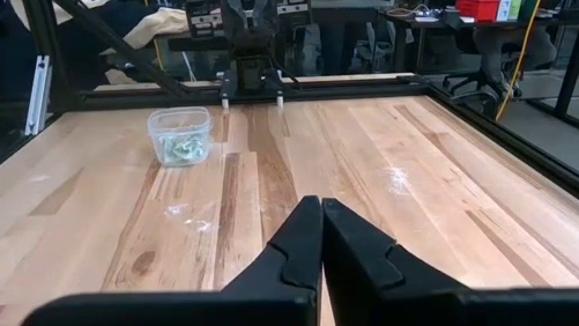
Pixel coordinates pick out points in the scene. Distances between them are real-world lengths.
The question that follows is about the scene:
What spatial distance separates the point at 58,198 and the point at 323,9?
94.4cm

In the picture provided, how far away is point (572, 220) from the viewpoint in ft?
1.287

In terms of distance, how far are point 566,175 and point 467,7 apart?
2.148 metres

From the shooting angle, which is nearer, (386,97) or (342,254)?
(342,254)

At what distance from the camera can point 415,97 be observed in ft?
2.520

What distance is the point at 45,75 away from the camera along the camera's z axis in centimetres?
64.7

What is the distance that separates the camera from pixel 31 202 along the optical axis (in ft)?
1.432

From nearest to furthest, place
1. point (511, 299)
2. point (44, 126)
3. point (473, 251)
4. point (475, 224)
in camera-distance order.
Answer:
1. point (511, 299)
2. point (473, 251)
3. point (475, 224)
4. point (44, 126)

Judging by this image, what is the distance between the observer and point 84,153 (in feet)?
1.801

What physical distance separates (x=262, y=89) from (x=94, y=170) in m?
0.353

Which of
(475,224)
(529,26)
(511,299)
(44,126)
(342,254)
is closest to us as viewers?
(511,299)

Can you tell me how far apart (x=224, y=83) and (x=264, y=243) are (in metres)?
0.445

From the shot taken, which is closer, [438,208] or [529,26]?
[438,208]

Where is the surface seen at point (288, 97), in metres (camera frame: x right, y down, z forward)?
(-0.002, -0.131, 0.746)

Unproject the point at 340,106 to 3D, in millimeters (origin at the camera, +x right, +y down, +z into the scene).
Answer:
(98, -108, 721)

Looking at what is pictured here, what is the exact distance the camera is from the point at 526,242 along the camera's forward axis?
1.199ft

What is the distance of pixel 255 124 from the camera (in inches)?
25.38

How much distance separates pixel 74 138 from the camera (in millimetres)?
601

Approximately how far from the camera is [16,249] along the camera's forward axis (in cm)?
36.6

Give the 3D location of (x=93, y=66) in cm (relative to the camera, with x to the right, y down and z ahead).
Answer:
(-42.0, -20.6, 78.8)

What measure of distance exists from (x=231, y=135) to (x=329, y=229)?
20.79 inches

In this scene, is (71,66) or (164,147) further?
(71,66)
